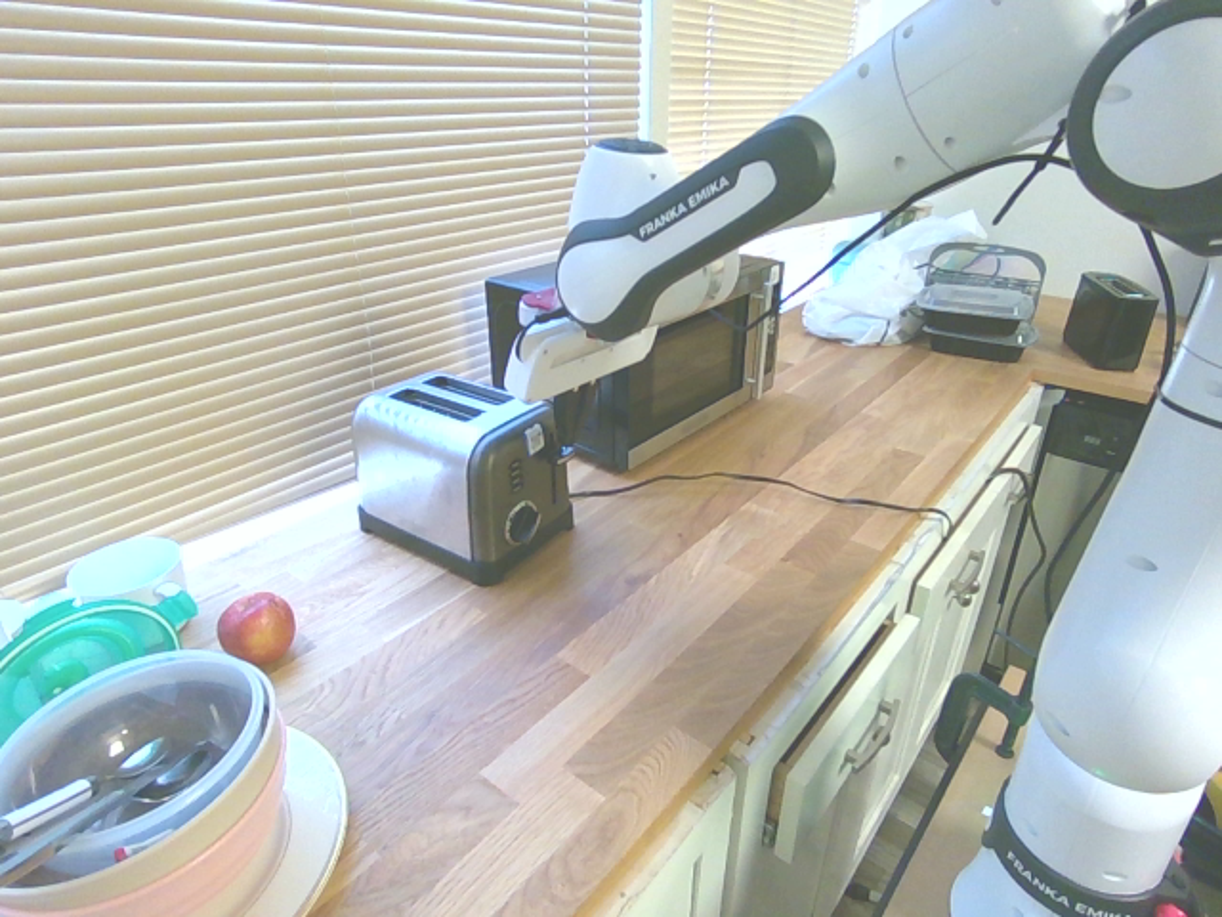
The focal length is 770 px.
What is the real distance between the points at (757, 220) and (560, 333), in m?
0.280
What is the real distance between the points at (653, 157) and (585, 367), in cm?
22.9
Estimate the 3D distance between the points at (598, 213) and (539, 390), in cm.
18.4
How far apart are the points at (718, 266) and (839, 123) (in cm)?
19.0
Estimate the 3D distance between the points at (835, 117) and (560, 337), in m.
0.341
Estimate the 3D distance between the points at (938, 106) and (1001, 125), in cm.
3.8
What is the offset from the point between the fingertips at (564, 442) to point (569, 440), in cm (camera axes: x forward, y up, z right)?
-1.5, 0.2, 0.8
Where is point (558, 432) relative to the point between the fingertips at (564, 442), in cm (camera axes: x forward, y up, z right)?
-1.4, 1.1, -0.6
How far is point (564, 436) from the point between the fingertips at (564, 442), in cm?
2.0
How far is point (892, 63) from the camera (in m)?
0.477
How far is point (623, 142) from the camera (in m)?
0.698
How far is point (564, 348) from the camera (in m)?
0.773
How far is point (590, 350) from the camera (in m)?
0.815
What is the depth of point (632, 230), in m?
0.584
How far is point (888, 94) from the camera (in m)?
0.479
